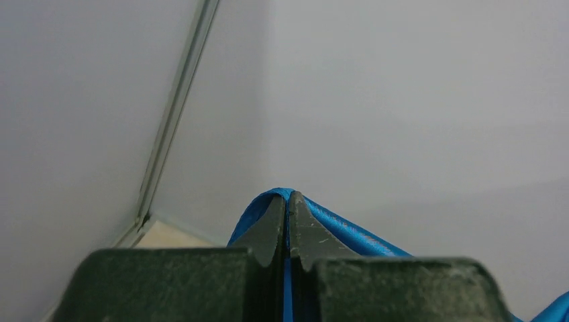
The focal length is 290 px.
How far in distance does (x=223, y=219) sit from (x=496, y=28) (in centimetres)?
74.2

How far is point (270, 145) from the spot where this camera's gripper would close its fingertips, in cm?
53.7

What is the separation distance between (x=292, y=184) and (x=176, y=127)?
310 millimetres

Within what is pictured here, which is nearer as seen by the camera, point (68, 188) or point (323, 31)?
point (68, 188)

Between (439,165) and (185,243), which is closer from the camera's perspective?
(439,165)

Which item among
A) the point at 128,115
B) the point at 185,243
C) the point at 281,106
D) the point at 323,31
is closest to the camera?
the point at 128,115

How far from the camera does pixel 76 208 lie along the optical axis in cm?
45.9

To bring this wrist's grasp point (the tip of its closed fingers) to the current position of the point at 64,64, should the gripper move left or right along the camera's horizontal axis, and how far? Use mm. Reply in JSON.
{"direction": "left", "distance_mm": 233}

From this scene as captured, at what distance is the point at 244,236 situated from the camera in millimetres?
89

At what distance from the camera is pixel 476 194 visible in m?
0.680

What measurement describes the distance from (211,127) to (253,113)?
11.0 centimetres

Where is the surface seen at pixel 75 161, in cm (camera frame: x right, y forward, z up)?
(-29.6, 39.6, 0.0)

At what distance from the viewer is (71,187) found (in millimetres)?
416

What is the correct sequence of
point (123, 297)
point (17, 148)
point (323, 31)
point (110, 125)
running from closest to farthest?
point (123, 297), point (17, 148), point (110, 125), point (323, 31)

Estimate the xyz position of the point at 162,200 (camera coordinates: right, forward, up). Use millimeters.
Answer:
(-345, 782, -108)

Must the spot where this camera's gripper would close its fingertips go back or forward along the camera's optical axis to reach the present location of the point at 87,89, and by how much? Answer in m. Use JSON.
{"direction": "forward", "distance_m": 0.201}

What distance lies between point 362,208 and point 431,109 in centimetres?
28.4

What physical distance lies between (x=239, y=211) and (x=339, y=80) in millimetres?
421

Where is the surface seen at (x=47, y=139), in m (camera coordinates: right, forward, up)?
(-0.274, 0.325, 0.025)

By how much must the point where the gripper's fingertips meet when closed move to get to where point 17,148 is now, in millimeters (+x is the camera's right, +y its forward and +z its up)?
(-276, 141, 32)

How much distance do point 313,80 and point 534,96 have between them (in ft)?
1.460

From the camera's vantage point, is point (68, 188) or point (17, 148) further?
point (68, 188)

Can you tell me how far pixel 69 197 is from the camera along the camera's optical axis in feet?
1.391

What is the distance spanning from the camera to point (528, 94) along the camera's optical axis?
0.576 meters

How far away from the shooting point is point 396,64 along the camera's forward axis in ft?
1.902

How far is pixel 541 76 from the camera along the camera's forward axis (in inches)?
22.02

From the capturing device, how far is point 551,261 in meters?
0.738
